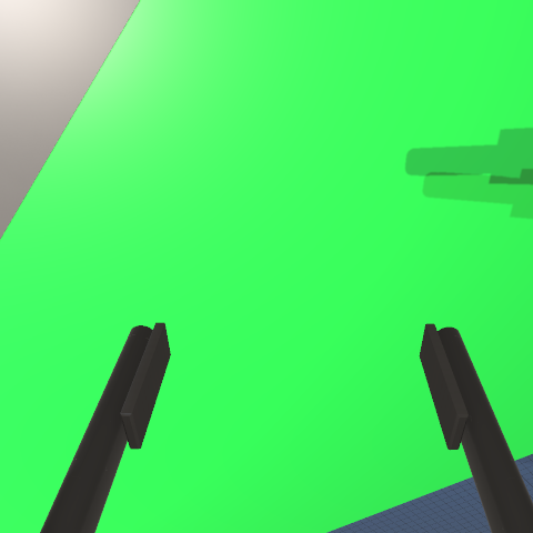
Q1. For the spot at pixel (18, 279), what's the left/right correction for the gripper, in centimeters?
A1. Around 15.5 centimeters left.

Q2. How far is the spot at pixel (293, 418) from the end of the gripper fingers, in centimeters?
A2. roughly 22.0 centimeters

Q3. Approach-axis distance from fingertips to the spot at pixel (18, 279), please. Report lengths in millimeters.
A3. Around 127 millimeters forward.

